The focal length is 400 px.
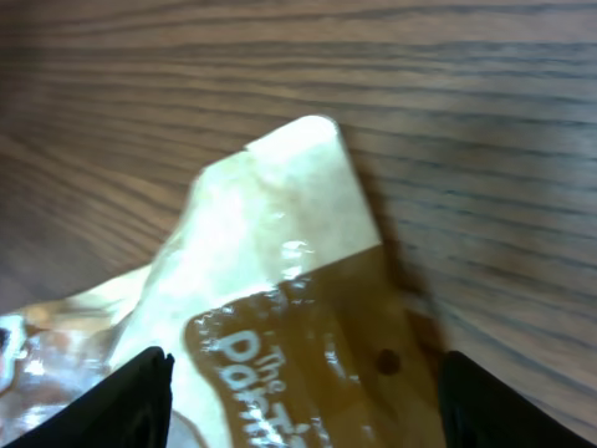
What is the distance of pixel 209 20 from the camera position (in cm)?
15.9

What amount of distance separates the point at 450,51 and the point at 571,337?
9.3 centimetres

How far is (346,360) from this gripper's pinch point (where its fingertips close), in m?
0.025

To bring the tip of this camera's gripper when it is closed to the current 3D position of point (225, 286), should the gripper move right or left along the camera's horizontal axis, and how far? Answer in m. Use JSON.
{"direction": "left", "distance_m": 0.025}

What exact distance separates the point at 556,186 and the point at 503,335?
4.8 centimetres

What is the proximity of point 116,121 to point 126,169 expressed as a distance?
0.074 feet

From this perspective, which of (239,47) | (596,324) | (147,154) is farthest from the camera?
(147,154)

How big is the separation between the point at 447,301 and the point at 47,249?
19.9cm

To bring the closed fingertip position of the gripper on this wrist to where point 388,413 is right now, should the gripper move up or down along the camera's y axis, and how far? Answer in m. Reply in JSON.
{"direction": "down", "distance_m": 0.021}

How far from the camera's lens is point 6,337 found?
0.604ft

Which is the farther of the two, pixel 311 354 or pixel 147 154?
pixel 147 154

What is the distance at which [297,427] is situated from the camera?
0.116 metres

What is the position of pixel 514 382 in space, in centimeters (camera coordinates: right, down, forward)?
(6.7, 4.9, 12.2)

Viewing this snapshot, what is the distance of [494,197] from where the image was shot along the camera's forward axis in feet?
0.393

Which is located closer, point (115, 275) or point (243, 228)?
point (243, 228)

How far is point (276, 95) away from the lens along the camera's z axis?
14.9 cm

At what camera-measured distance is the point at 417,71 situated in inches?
4.98

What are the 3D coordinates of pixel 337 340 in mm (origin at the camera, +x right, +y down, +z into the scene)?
(12, 34, 117)

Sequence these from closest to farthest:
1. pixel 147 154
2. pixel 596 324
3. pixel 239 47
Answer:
pixel 596 324 → pixel 239 47 → pixel 147 154

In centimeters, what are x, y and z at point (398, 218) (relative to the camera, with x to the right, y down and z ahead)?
(3.3, -0.2, 13.3)

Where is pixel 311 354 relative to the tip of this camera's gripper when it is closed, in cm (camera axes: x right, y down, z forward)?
(0.0, 0.3, 2.2)

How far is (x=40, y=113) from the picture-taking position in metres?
0.208

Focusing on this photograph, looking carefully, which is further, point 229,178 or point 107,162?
point 107,162

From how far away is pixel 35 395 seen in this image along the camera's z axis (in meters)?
0.183

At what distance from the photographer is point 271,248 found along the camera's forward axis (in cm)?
12.1

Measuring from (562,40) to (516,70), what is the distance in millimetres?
13

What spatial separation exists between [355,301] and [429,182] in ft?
0.148
